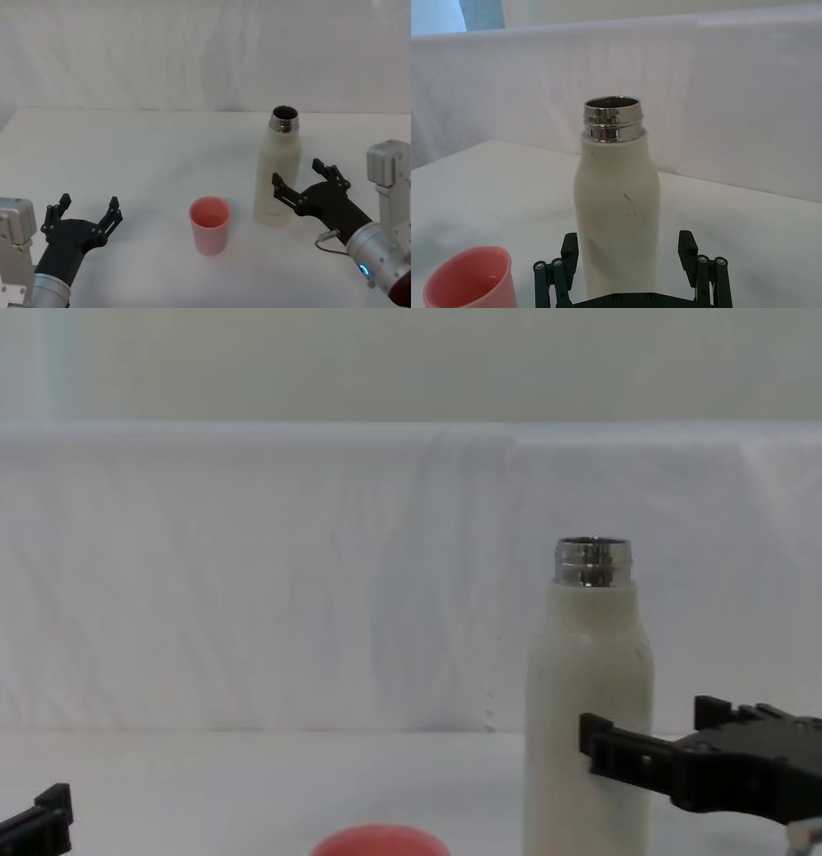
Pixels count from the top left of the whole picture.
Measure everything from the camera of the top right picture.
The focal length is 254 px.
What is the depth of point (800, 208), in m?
0.42
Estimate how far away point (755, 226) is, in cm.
38.5
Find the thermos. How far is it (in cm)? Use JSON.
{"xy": [616, 211], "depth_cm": 19.2}
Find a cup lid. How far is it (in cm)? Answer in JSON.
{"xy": [469, 280], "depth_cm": 24.9}
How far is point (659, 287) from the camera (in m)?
0.30
